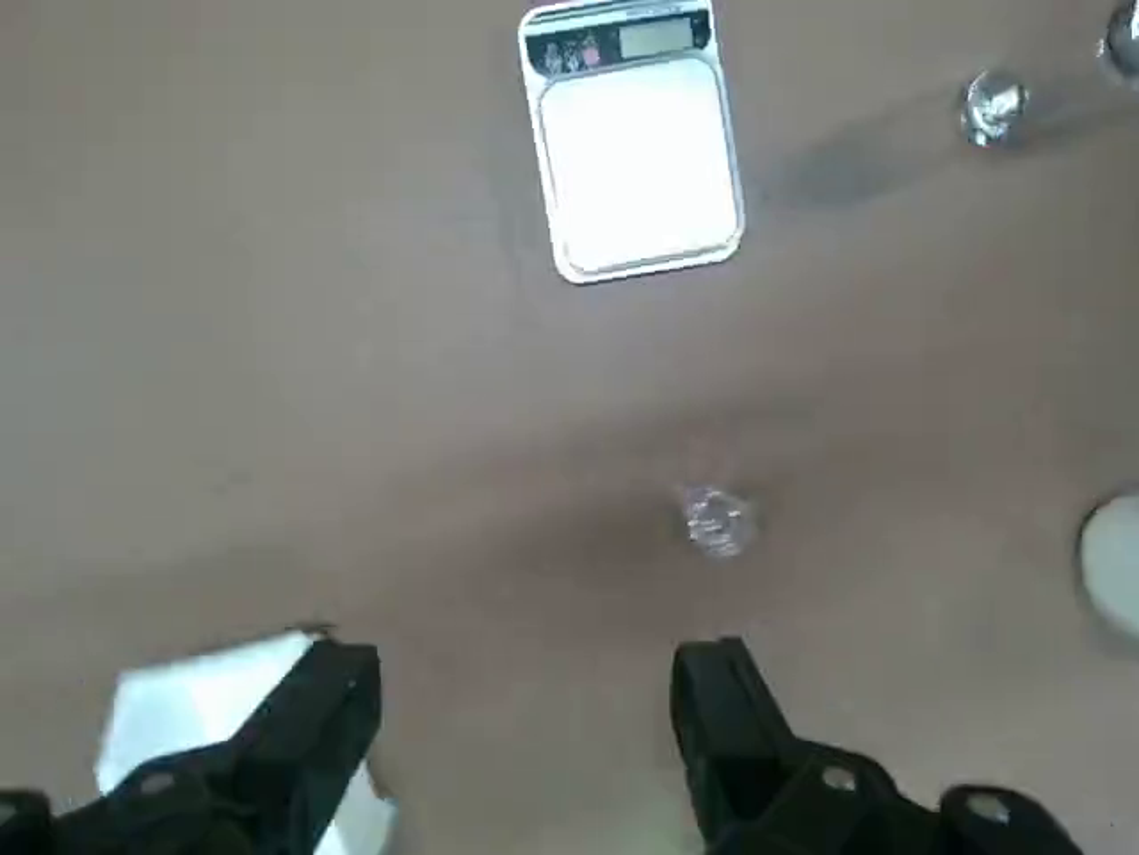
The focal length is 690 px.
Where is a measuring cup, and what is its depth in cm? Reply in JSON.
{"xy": [718, 519], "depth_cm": 59.9}
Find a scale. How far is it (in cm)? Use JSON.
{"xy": [634, 152], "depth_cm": 52.1}
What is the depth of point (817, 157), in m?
0.557
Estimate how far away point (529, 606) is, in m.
0.611
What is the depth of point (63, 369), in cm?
55.7
